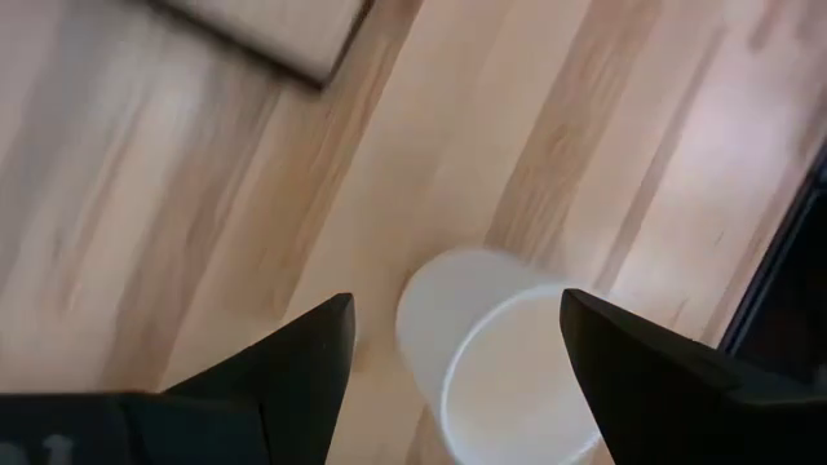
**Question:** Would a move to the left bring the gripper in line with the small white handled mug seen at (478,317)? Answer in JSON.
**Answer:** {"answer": false}

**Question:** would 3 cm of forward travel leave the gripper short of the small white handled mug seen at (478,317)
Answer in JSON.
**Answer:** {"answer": true}

